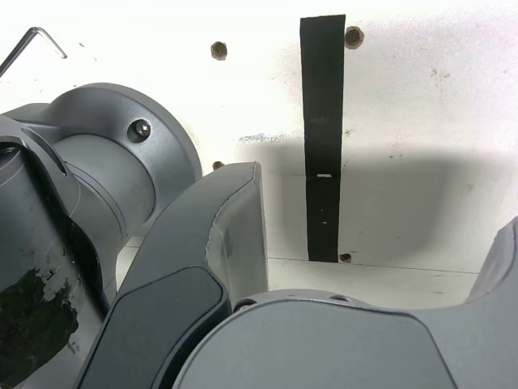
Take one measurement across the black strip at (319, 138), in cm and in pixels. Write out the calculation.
Actual size: about 1.9 cm
Edges: (304, 138), (341, 139)
Size in pixels = sqrt((341 - 304)^2 + (139 - 138)^2) = 37 px
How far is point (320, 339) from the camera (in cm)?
5.4
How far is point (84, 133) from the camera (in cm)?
17.0
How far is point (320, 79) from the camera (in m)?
0.155
